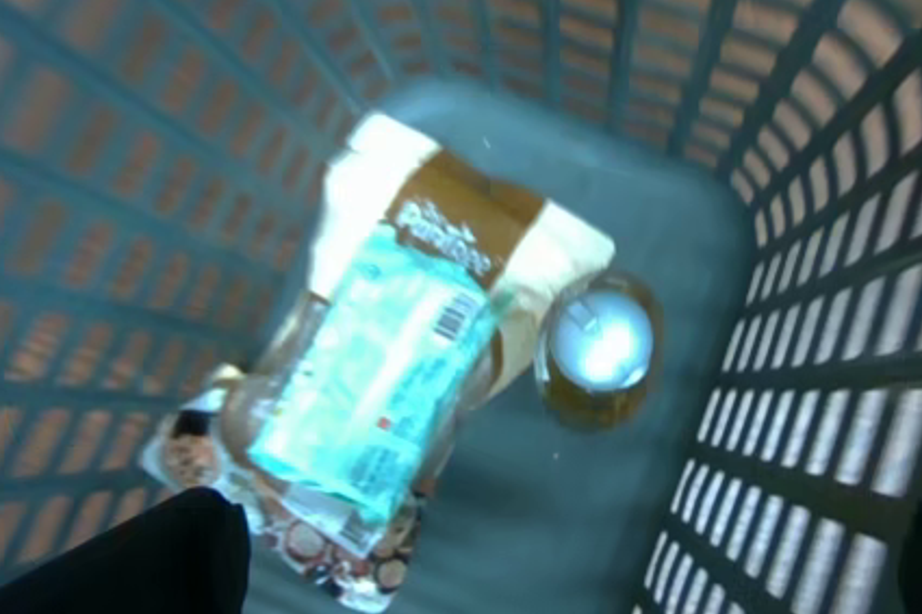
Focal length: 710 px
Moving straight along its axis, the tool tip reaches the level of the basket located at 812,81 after 7.9 in.
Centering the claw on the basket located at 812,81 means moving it 3.8 in right and 0.9 in up.
